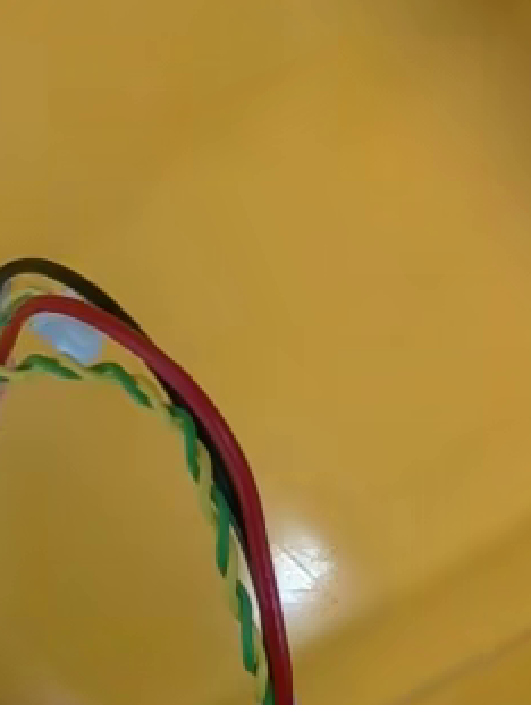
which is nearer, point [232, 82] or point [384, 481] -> point [232, 82]
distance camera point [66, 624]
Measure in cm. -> 28.9 cm
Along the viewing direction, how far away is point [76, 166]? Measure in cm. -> 21.7 cm
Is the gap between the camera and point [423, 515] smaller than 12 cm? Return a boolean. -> false
